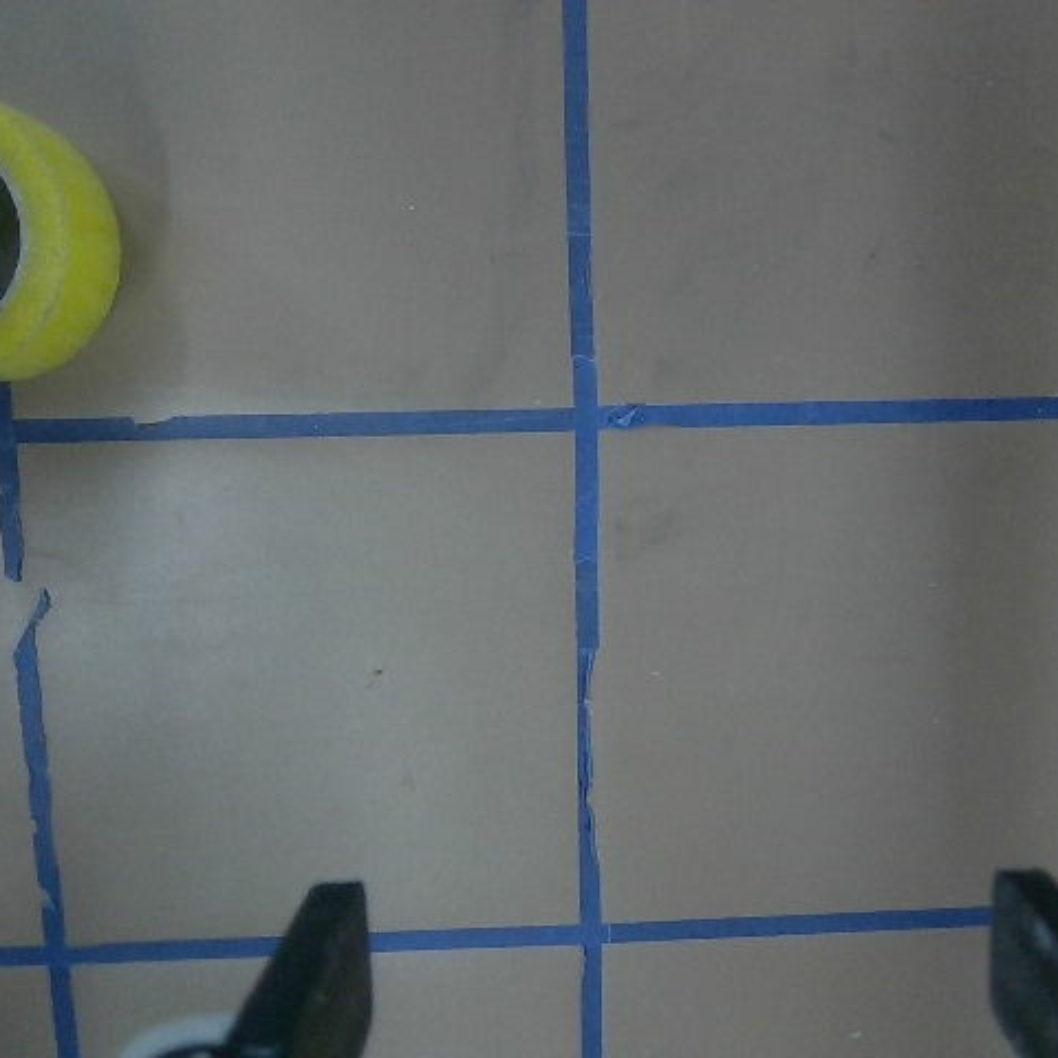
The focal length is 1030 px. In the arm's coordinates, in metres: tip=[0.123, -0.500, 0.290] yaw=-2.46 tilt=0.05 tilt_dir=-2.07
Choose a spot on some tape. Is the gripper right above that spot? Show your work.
Tape: at (56, 303)
Where the gripper would land: (595, 599)
Error right in the picture ~ -0.199 m
Error up in the picture ~ 0.125 m
Picture right, in the arm's axes = (cos(yaw), sin(yaw)) = (cos(-2.46), sin(-2.46)) = (-0.777, -0.630)
Picture up, in the arm's axes = (-sin(yaw), cos(yaw)) = (0.630, -0.777)
Move = error right * picture right + error up * picture up = -0.199 * (-0.777, -0.630) + 0.125 * (0.630, -0.777) = (0.233, 0.028) m
Target = tip + move = (0.123, -0.500) + (0.233, 0.028) = (0.356, -0.472) m
Distance to move = sqrt(0.233**2 + 0.028**2) = 0.235 m
Lined up (within 0.02 m)? 0.235 >= 0.02, so no
